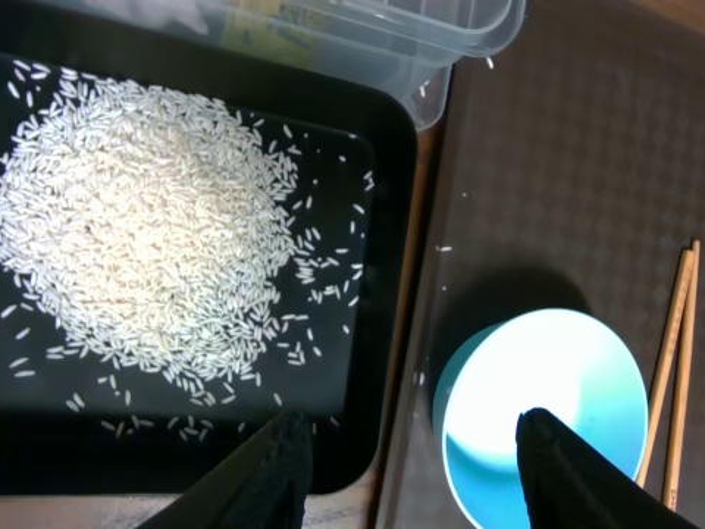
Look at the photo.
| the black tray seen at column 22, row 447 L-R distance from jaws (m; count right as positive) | -0.170 |
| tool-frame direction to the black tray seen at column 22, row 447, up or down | down |
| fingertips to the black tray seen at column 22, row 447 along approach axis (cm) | 8.0 |
